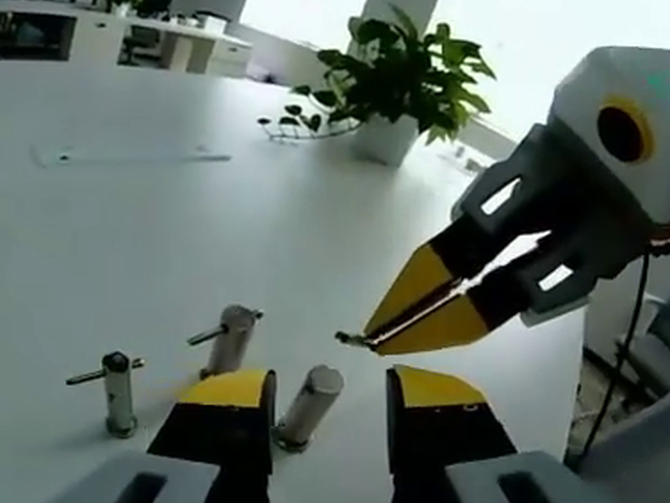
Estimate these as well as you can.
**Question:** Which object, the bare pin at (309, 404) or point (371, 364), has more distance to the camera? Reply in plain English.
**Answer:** Depth comparison of the bare pin at (309, 404) and point (371, 364): the farther is point (371, 364).

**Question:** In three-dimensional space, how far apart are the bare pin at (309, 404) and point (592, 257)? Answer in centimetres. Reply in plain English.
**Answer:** The 3D distance between the bare pin at (309, 404) and point (592, 257) comes to 15.6 cm.

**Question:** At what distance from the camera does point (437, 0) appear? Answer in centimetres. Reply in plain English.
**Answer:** From the viewpoint of this photo, point (437, 0) is 224.3 cm away.

